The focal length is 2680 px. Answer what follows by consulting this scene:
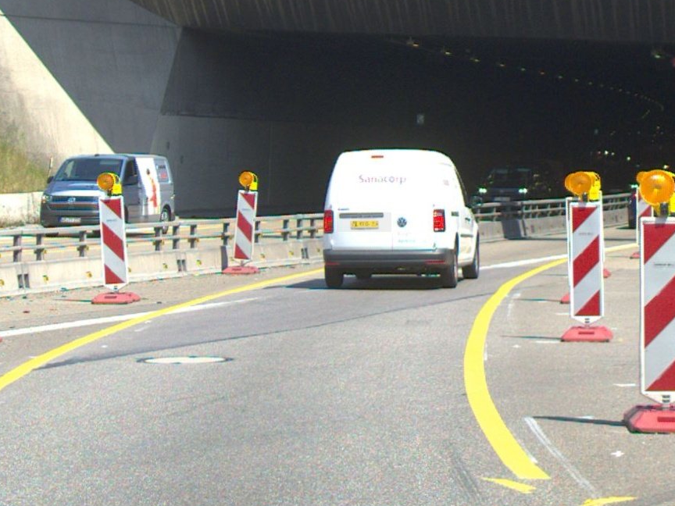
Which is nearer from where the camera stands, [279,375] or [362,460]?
[362,460]

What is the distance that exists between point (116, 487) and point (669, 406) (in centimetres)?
597

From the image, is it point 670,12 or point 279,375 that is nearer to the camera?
point 279,375

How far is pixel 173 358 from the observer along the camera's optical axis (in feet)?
72.6

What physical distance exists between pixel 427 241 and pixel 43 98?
4530cm

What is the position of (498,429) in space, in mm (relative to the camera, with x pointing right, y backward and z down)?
(965, -16221, 1051)

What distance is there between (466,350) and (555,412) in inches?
225

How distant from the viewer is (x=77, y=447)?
14.7 m

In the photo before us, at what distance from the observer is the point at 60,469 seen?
45.1 ft

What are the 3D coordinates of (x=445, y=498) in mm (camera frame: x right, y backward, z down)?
(509, -12736, 1154)

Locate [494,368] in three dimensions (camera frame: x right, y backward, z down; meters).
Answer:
(1.24, -21.18, 0.90)

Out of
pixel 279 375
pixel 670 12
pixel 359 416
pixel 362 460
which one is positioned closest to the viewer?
pixel 362 460

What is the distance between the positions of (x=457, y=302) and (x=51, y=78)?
4836 centimetres

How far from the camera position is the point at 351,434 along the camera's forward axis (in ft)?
51.9

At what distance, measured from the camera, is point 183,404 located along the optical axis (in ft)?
57.8

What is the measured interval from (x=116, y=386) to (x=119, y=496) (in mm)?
6694

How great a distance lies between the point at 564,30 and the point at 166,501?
226ft

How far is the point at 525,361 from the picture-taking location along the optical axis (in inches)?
868

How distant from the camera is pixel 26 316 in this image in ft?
92.2

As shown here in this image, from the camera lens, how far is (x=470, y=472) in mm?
13719

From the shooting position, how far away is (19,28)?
78.5 metres

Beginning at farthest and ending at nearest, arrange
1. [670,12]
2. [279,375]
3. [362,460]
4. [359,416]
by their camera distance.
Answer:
[670,12]
[279,375]
[359,416]
[362,460]

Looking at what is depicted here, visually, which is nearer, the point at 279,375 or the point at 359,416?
the point at 359,416
